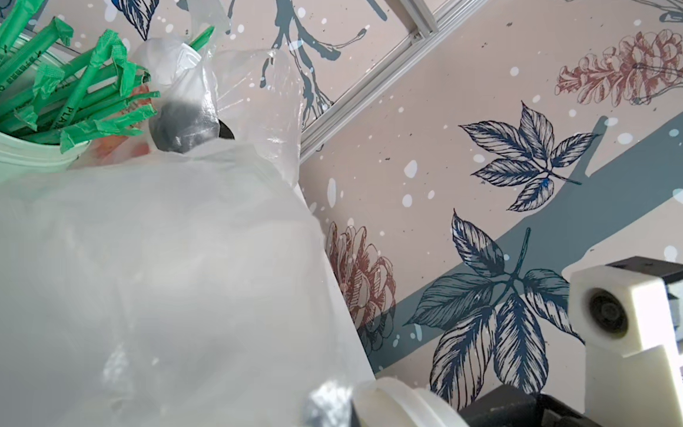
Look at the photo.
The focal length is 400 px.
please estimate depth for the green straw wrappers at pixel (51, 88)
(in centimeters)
The depth is 23.1 cm.
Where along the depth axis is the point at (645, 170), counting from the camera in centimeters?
About 59.0 cm from the camera.
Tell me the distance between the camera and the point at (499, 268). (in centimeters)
Its depth is about 68.8 cm.
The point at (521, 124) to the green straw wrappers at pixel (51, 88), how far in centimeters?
The distance is about 68.3 cm.
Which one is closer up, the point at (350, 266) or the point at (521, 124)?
The point at (521, 124) is closer.
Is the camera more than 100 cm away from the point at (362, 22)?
No
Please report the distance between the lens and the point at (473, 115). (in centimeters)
Looks like 75.4 cm.
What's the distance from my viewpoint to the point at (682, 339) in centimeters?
It's about 18.3 cm away.
